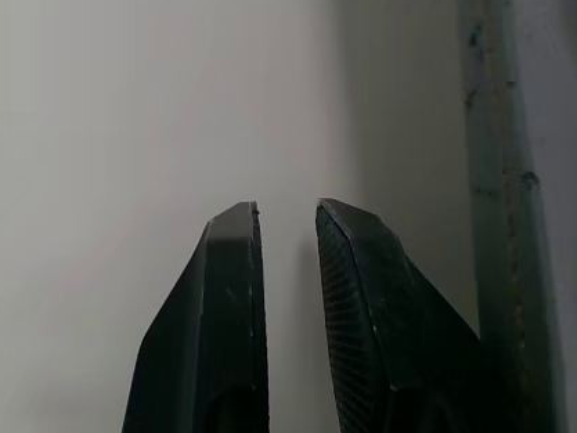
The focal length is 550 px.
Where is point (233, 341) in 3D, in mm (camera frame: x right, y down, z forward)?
(-6, 14, 64)

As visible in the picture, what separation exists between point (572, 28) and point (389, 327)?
0.045 metres

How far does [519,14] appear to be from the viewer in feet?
0.231

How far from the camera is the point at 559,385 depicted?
68 mm

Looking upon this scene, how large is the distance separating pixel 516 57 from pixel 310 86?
0.054 metres

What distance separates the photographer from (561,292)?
0.223 ft

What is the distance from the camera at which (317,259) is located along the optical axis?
113 mm

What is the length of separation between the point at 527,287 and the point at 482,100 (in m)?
0.027

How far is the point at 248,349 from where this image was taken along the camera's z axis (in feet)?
0.206

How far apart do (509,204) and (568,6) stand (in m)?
0.027

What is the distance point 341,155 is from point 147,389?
6.7cm

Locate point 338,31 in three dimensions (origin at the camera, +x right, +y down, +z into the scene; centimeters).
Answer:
(1.1, -4.0, 11.5)

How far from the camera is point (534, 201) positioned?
0.068m

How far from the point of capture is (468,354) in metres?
0.068

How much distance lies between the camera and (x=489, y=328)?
0.244ft

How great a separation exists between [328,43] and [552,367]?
0.076 metres

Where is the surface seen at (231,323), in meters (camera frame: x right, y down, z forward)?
(-0.007, 0.013, 0.065)

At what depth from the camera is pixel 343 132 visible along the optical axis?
11.3cm
